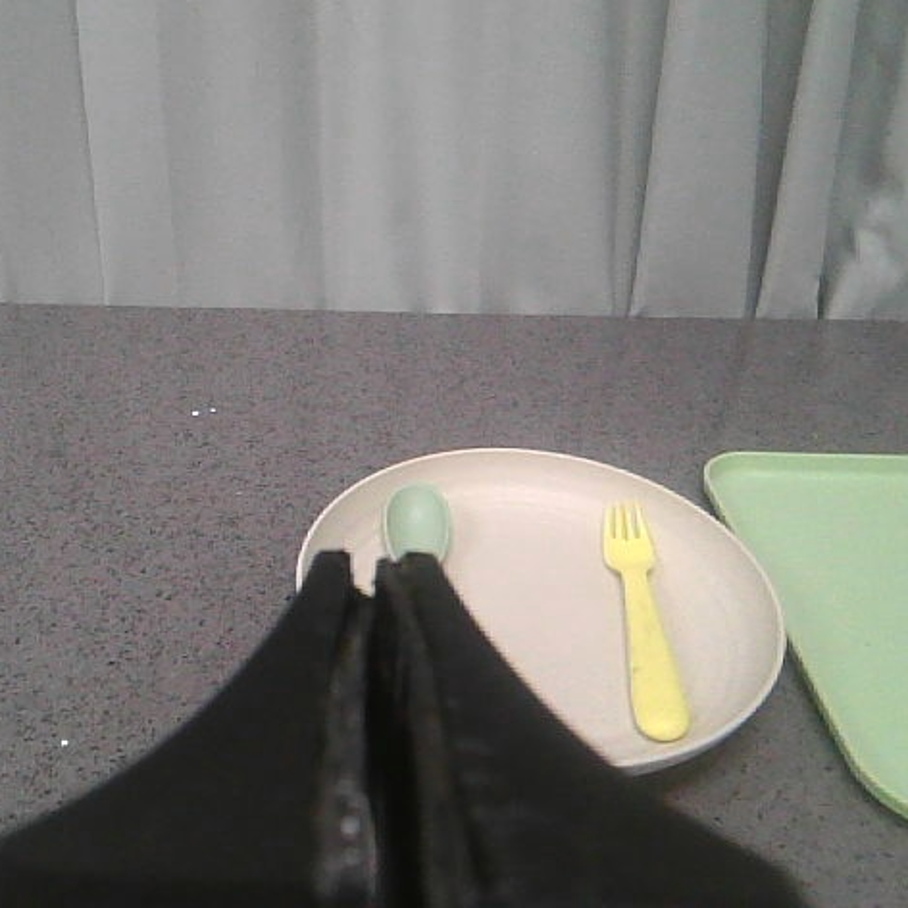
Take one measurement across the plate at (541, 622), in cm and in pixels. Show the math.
Physical size ≈ 22.5 cm
Opposite edges: (368, 475), (767, 696)
Size in the image = √((767 - 368)² + (696 - 475)²) = 456 px
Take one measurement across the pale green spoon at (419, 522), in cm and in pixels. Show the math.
Physical size ≈ 3.5 cm
Opposite edges: (383, 522), (449, 522)
Size in the image = 449 - 383 = 66 px
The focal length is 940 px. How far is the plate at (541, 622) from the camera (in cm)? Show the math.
Distance = focal length · physical size / size in the image = 940 · 22.5 / 456 = 46.4 cm
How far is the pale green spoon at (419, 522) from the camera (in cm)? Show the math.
Distance = focal length · physical size / size in the image = 940 · 3.5 / 66 = 49.8 cm
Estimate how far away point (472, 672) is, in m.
0.089
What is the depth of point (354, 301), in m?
0.799
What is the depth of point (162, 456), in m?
0.591
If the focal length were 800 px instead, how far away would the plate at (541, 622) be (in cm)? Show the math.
Distance = focal length · physical size / size in the image = 800 · 22.5 / 456 = 39.5 cm
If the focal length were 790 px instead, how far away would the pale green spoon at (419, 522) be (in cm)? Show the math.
Distance = focal length · physical size / size in the image = 790 · 3.5 / 66 = 41.9 cm
